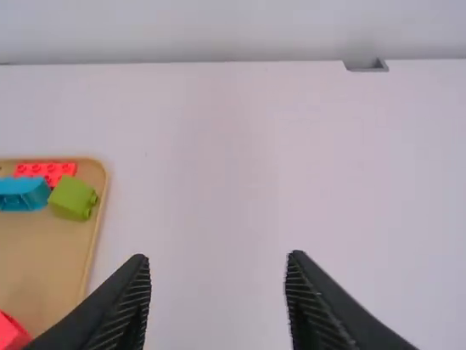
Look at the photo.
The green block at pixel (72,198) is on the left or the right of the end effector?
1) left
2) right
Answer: 1
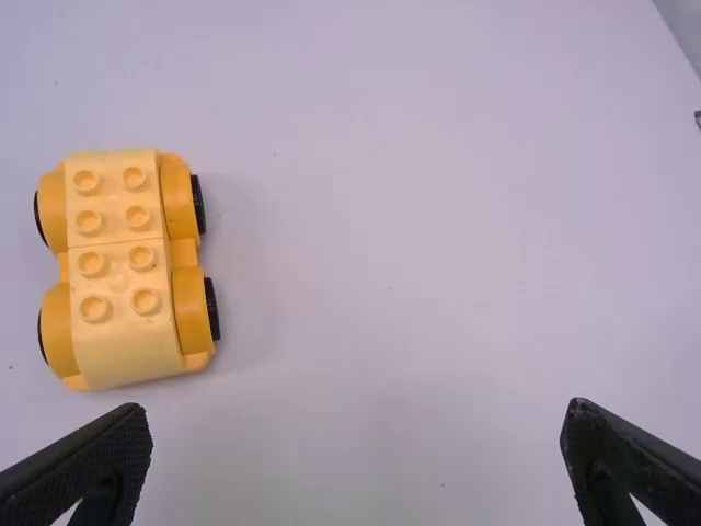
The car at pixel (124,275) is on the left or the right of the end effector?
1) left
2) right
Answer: 1
